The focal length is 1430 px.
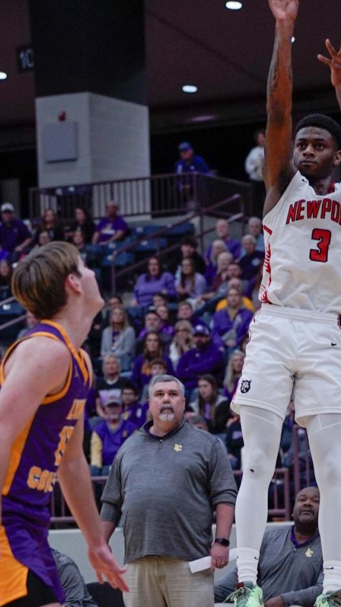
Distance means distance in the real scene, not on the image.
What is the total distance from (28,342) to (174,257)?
49.0 ft

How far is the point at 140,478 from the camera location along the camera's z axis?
8.68 metres

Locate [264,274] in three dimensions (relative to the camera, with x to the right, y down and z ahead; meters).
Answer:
(0.42, -0.13, 6.36)

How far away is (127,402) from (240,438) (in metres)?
1.35

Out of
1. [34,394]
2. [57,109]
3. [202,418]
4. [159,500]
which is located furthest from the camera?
[57,109]

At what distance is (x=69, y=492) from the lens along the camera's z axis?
503cm

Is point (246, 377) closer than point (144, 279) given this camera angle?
Yes

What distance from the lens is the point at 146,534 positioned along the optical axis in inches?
335

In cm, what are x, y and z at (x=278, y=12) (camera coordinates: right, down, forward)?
(45, -122, 602)

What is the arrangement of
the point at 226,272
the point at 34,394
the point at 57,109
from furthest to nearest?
1. the point at 57,109
2. the point at 226,272
3. the point at 34,394

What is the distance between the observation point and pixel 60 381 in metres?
4.67

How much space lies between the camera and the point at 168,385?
871 centimetres

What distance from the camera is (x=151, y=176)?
2060cm

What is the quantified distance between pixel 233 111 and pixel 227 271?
39.6 ft

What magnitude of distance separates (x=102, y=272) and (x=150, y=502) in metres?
10.6

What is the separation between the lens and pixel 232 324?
15359 millimetres

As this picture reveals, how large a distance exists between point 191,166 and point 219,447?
1333cm

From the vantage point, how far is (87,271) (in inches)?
198

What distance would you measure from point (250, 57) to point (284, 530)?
54.3ft

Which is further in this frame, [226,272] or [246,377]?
[226,272]

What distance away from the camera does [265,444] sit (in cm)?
611

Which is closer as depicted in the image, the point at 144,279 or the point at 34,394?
the point at 34,394

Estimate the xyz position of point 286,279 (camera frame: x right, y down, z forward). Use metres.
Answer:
(0.50, -0.10, 6.19)
